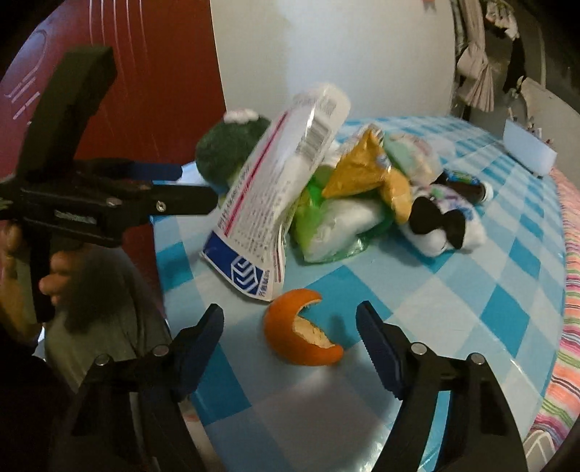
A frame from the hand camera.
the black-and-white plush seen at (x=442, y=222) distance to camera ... 14 centimetres
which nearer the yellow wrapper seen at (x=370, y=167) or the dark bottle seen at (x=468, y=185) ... the yellow wrapper
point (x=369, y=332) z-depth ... 10 centimetres
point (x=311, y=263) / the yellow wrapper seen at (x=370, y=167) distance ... 9 centimetres
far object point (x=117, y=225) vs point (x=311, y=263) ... point (x=311, y=263)
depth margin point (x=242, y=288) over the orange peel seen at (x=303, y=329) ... 3 centimetres
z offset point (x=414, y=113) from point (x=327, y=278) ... 71 centimetres
